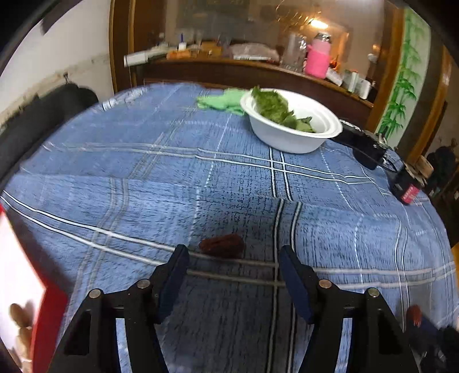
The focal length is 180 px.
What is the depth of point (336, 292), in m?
0.065
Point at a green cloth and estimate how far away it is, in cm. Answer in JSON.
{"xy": [228, 101], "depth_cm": 31.0}
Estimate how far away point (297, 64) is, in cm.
44.1
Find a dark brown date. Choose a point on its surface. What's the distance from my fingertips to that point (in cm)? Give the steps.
Where the fingertips would meet: at (230, 249), depth: about 13.1 cm
Dark brown date: at (230, 245), depth: about 12.2 cm
Forward = object depth - fingertip depth = 12.2 - 13.1 = -0.9 cm
Right of the fingertips: about 0.0 cm
Down from the fingertips: about -0.6 cm
Distance = sqrt(forward^2 + right^2 + down^2) = sqrt((-0.9)^2 + 0.0^2 + (-0.6)^2) = 1.1 cm
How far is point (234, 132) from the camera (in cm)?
24.8
